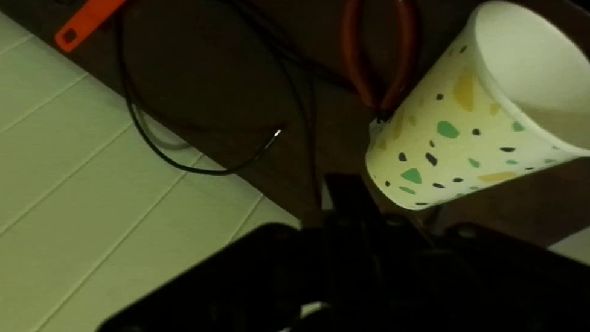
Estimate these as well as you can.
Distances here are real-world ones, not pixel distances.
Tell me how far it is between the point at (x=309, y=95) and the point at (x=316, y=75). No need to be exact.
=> 2 centimeters
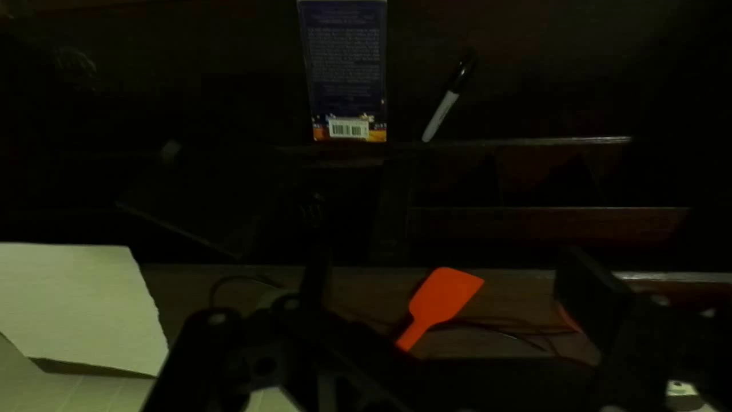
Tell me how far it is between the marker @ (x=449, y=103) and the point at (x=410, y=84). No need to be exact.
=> 6 centimeters
